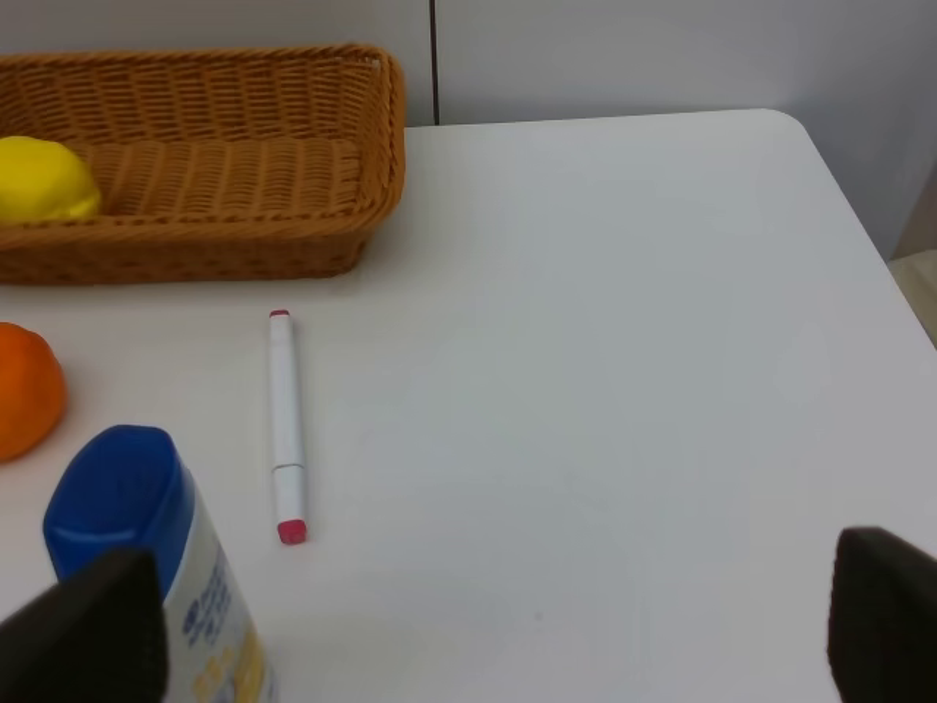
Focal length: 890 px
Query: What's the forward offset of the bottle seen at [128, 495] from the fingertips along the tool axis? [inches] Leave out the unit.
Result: 4.7
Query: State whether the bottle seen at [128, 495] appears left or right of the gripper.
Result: left
